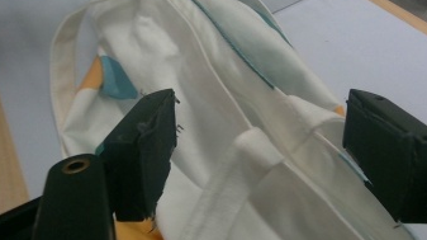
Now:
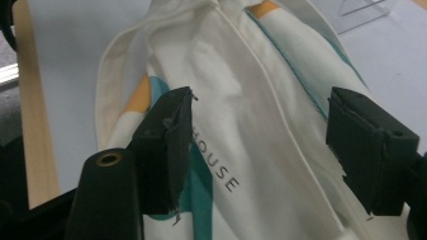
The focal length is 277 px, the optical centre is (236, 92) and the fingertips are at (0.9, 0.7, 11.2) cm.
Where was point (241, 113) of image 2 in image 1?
[180, 69]
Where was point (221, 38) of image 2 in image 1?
[157, 10]
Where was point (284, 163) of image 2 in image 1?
[216, 102]
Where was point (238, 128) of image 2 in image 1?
[178, 82]
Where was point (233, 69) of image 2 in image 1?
[170, 35]
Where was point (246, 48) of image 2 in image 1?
[179, 15]
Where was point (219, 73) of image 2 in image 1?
[159, 39]
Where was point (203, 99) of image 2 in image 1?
[147, 62]
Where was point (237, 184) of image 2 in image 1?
[182, 130]
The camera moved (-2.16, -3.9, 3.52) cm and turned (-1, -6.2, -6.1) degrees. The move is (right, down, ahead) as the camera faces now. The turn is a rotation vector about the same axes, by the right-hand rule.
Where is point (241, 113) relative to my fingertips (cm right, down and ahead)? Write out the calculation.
Same point in image 1: (180, 69)
Lens distortion: small
With the camera's turn undone = (180, 69) rotated by (1, 6.2, 6.1) degrees = (213, 60)
Shift in y = 60 − 113 = -53 px
Pixels from centre = 60 − 92 = -32 px
Depth = (focal length × move down − pixels from centre × move ahead) ÷ shift = (277 × (-3.9) − (-32) × 3.52) ÷ (-53) = (-1080.3 − (-112.64)) ÷ (-53) = -967.66 ÷ (-53) = 18.3 cm
Right of the camera = (x − centre x) × depth ÷ focal length = (241 − 236) × 18.3 ÷ 277 = 0.3 cm
Down from the camera = (y − centre y) × depth ÷ focal length = (113 − 92) × 18.3 ÷ 277 = 1.4 cm
From the fingertips = (right, down, depth) − fingertips = (0.3, 1.4, 18.3) − (0.9, 0.7, 11.2) = (-0.6, 0.7, 7.1) cm
Would the fingertips close on that exact spot? no
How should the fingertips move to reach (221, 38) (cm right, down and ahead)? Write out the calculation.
Same point in image 1: (157, 10)
Lens distortion: small
With the camera's turn undone = (157, 10) rotated by (1, 6.2, 6.1) degrees = (197, 0)
Shift in y = 0 − 38 = -38 px
Pixels from centre = 0 − 92 = -92 px
Depth = (focal length × move down − pixels from centre × move ahead) ÷ shift = (277 × (-3.9) − (-92) × 3.52) ÷ (-38) = (-1080.3 − (-323.84)) ÷ (-38) = -756.46 ÷ (-38) = 19.9 cm
Right of the camera = (x − centre x) × depth ÷ focal length = (221 − 236) × 19.9 ÷ 277 = -1.1 cm
Down from the camera = (y − centre y) × depth ÷ focal length = (38 − 92) × 19.9 ÷ 277 = -3.9 cm
From the fingertips = (right, down, depth) − fingertips = (-1.1, -3.9, 19.9) − (0.9, 0.7, 11.2) = (-2.0, -4.6, 8.7) cm
Would the fingertips close on that exact spot? no
